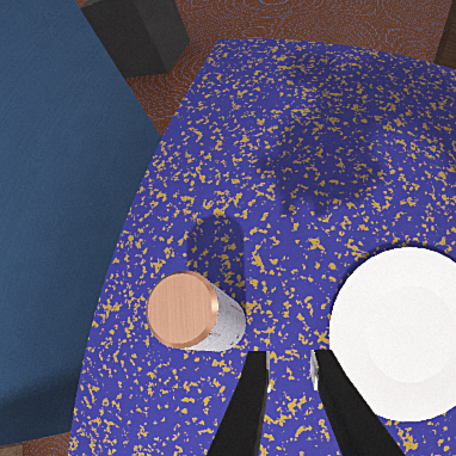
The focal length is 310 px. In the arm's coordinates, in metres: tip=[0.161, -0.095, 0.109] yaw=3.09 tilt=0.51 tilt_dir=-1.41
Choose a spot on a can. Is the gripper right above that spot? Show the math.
Can: at (193, 313)
Spot straight below the gripper: (299, 357)
Error right in the image ≈ -0.080 m
Error up in the image ≈ 0.036 m
Image right, in the arm's axes = (cos(yaw), sin(yaw)) = (cos(3.09), sin(3.09)) = (-0.999, 0.052)
Image up, in the arm's axes = (-sin(yaw), cos(yaw)) = (-0.052, -0.999)
Move = error right × image right + error up × image up = -0.080 × (-0.999, 0.052) + 0.036 × (-0.052, -0.999) = (0.078, -0.040) m
Target = tip + move = (0.161, -0.095) + (0.078, -0.040) = (0.239, -0.135) m
Length of the move = √(0.078² + (-0.040)²) = 0.088 m
Lined up (within 0.02 m)? 0.088 ≥ 0.02, so no
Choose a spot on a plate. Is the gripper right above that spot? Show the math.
Plate: at (411, 333)
Spot straight below the gripper: (299, 357)
Error right in the image ≈ 0.130 m
Error up in the image ≈ 0.020 m
Image right, in the arm's axes = (cos(yaw), sin(yaw)) = (cos(3.09), sin(3.09)) = (-0.999, 0.052)
Image up, in the arm's axes = (-sin(yaw), cos(yaw)) = (-0.052, -0.999)
Move = error right × image right + error up × image up = 0.130 × (-0.999, 0.052) + 0.020 × (-0.052, -0.999) = (-0.131, -0.013) m
Target = tip + move = (0.161, -0.095) + (-0.131, -0.013) = (0.030, -0.108) m
Length of the move = √((-0.131)² + (-0.013)²) = 0.132 m
Lined up (within 0.02 m)? 0.132 ≥ 0.02, so no
